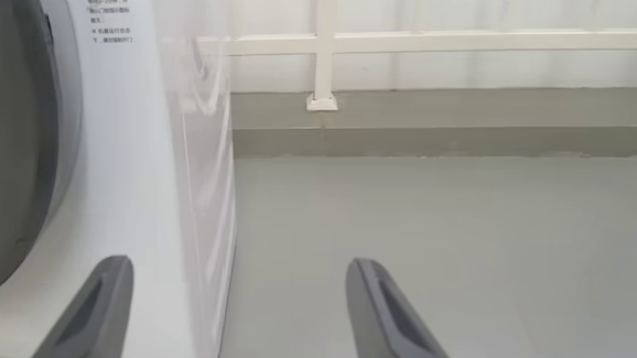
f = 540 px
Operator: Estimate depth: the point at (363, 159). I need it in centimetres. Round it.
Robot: 130cm
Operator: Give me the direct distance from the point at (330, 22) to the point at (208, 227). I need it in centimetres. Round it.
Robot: 82cm
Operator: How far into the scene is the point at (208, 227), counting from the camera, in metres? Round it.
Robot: 0.60m
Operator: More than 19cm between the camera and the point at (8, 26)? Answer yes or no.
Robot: yes
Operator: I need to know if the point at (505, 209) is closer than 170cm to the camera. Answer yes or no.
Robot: yes
